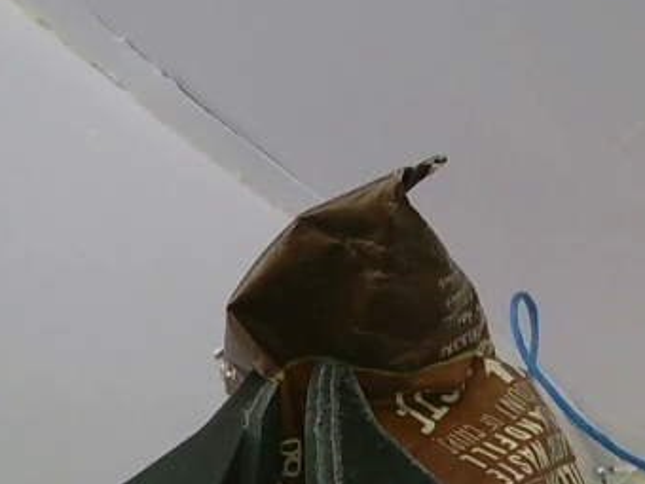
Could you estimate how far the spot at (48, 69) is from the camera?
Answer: 42.2 cm
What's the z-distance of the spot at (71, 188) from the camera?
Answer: 40.1 cm
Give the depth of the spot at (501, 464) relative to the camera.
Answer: 14.9 cm
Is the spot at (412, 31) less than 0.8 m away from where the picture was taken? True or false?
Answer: true
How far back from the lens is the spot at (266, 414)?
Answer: 11.1 cm
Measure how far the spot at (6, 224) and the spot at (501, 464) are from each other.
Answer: 29.7 cm
